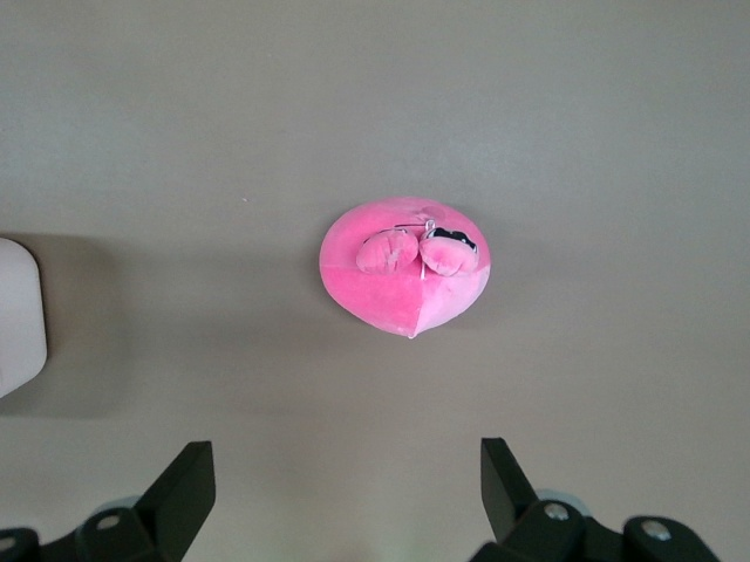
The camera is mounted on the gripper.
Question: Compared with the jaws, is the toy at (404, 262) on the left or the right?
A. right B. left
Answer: A

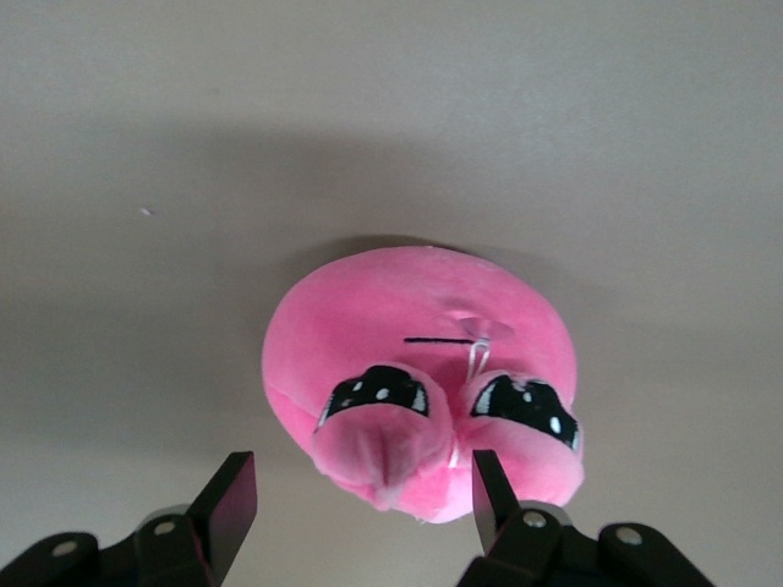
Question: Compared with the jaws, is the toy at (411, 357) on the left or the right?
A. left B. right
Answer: B

